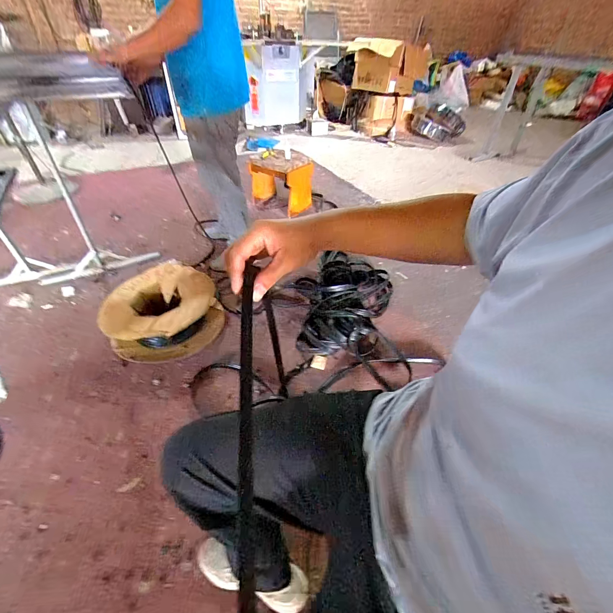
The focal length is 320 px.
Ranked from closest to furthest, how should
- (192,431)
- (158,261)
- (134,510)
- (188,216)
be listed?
(192,431), (134,510), (158,261), (188,216)

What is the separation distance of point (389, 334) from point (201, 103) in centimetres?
142.7

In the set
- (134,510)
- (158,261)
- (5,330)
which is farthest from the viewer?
(158,261)

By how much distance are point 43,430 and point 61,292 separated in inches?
32.54

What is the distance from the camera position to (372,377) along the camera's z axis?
1.278 m

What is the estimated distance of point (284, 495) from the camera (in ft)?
1.569

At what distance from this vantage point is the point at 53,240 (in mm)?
2036

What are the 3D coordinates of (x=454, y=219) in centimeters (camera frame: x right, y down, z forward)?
(19.7, -11.6, 42.4)

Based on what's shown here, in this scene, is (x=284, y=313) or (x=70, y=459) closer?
(x=70, y=459)

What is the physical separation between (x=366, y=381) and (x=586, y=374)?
1134 millimetres

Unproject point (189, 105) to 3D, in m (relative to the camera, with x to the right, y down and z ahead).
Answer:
(-0.566, -0.978, 1.543)

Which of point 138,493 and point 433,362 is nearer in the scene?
point 138,493

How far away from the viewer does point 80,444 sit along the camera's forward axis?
1058mm

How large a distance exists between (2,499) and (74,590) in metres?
0.376

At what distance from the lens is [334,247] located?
430mm

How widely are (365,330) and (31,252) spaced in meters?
2.064

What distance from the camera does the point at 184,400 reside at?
1.211m

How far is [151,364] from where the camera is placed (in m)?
1.302

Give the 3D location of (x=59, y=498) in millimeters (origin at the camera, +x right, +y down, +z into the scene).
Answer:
(-736, 573, 948)

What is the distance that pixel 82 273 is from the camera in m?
1.805

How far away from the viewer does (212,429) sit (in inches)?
21.06

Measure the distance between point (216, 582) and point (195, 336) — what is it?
0.919 metres

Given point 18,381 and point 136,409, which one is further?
point 18,381
